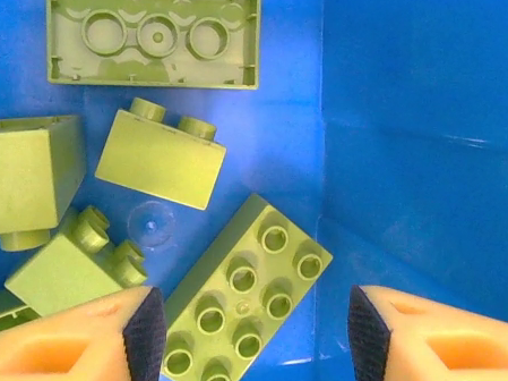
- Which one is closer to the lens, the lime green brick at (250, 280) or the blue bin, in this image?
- The blue bin
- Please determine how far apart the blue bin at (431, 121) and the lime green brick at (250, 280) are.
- Approximately 7.4 cm
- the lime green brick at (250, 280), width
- Approximately 3.4 cm
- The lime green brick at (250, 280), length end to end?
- Approximately 6.1 cm
